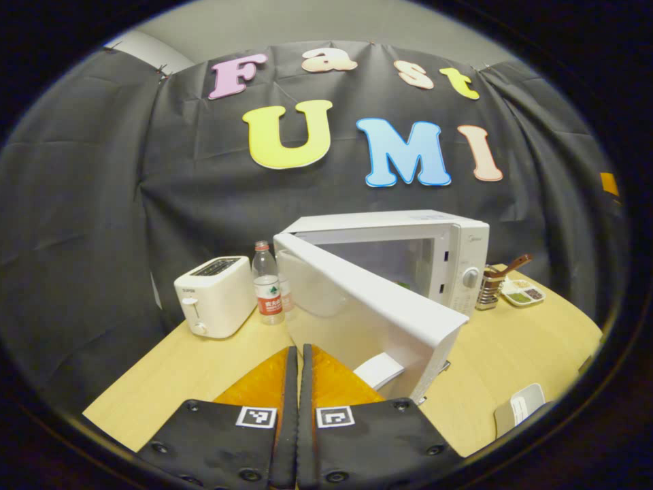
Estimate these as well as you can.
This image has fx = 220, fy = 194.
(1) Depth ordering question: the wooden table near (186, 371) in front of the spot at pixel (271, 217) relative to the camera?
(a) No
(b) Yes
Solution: b
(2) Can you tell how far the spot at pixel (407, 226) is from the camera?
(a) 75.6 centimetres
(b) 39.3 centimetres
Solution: b
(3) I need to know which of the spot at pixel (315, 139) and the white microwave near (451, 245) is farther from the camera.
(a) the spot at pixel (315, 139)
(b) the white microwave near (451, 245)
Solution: a
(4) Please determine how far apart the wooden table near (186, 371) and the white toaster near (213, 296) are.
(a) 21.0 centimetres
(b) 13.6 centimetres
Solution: a
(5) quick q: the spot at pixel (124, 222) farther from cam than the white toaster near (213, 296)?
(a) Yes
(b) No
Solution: a
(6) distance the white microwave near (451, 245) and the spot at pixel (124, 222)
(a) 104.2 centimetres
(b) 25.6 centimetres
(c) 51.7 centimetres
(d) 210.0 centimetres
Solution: a
